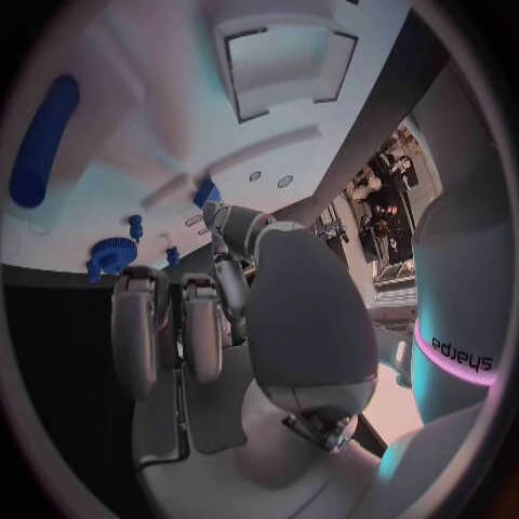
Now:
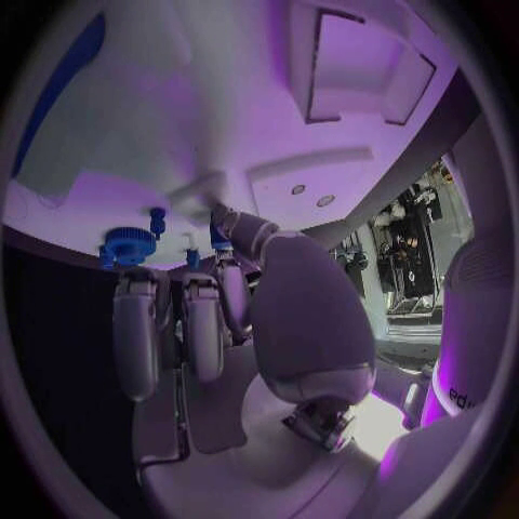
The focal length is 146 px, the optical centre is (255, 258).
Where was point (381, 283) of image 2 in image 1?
[364, 254]
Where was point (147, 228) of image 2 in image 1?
[128, 236]
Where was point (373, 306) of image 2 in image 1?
[359, 277]
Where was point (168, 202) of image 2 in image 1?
[142, 209]
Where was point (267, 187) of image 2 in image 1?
[226, 179]
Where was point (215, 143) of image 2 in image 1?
[175, 152]
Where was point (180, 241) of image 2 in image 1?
[158, 243]
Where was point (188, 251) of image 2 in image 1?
[168, 251]
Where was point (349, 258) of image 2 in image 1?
[331, 235]
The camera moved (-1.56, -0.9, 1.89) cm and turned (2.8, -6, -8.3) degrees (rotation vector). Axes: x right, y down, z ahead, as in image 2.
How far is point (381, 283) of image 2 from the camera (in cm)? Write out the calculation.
Match in image 1: (364, 254)
Lens distortion: too large to triangulate
Depth by eye ≈ 206.5 cm
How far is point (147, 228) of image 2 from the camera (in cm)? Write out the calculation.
Match in image 1: (128, 236)
Lens distortion: too large to triangulate
Depth by eye ≈ 13.1 cm
